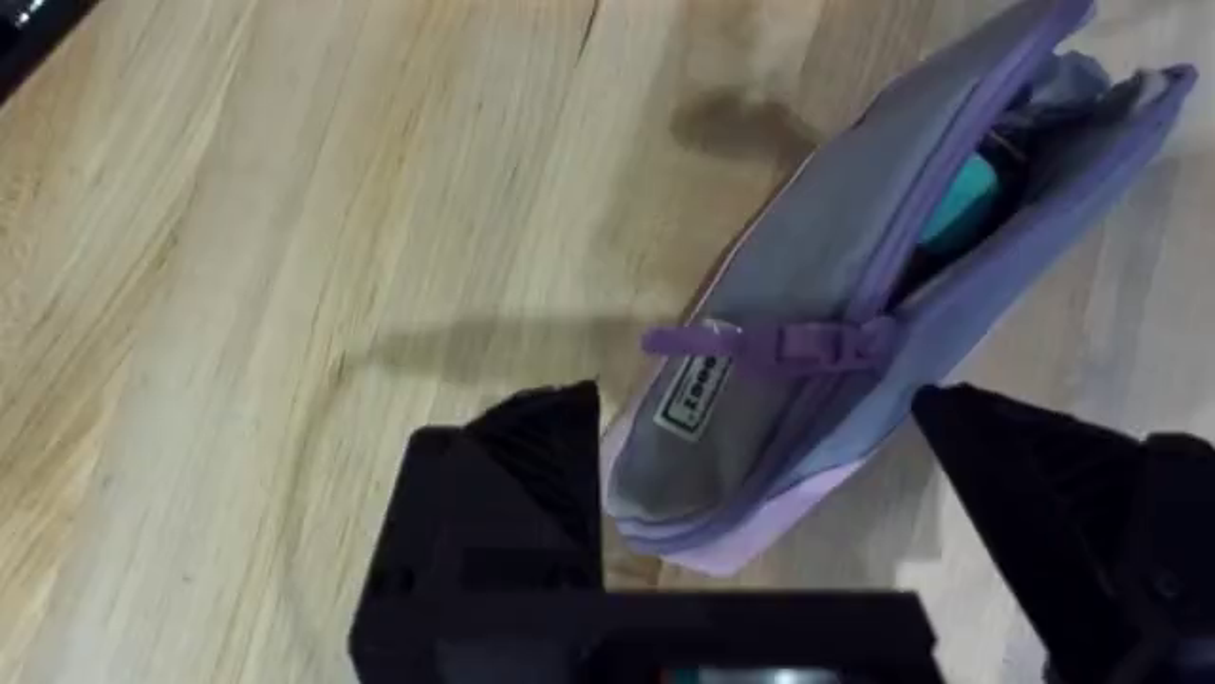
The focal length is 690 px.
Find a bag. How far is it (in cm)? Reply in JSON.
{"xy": [841, 314], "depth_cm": 18.4}
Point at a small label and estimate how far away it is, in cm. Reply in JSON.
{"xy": [690, 399], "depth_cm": 22.2}
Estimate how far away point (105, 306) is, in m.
0.283
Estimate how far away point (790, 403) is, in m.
0.188
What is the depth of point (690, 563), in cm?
22.8
